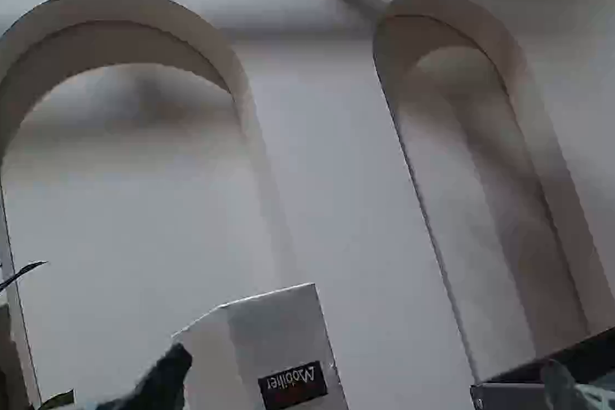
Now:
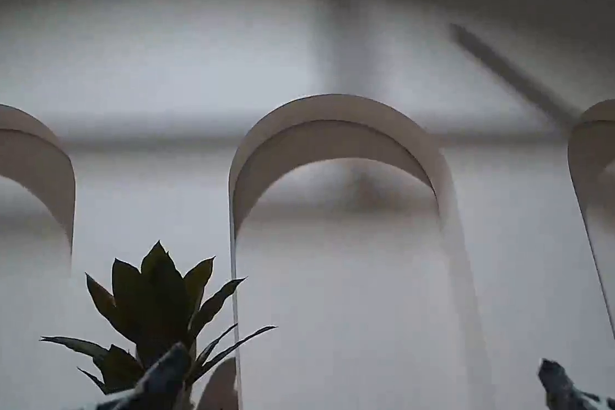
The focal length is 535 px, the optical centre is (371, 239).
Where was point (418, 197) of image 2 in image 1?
[213, 103]
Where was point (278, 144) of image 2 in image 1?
[43, 52]
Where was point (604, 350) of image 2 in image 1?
[422, 250]
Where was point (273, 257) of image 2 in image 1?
[45, 184]
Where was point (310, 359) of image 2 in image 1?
[104, 295]
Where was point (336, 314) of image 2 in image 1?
[130, 243]
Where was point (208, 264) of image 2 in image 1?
out of view
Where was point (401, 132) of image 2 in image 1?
[188, 30]
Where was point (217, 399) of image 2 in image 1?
out of view
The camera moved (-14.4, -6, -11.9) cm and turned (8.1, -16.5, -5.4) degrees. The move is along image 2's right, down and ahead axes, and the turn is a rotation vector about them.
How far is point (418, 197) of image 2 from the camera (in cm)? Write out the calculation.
In image 1: (213, 103)
Lens distortion: small
Corrected for the turn = (213, 103) rotated by (-8.1, 16.5, 5.4) degrees = (382, 179)
Shift in x = 382 − 418 = -36 px
Pixels from centre = 382 − 371 = 11 px
Depth = (focal length × move right − pixels from centre × move ahead) ÷ shift = (535 × (-14.4) − 11 × (-11.9)) ÷ (-36) = (-7704 − (-130.9)) ÷ (-36) = -7573.1 ÷ (-36) = 210.4 cm
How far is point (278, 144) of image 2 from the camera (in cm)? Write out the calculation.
In image 1: (43, 52)
Lens distortion: too large to triangulate
Estimated depth ≈ 208.1 cm
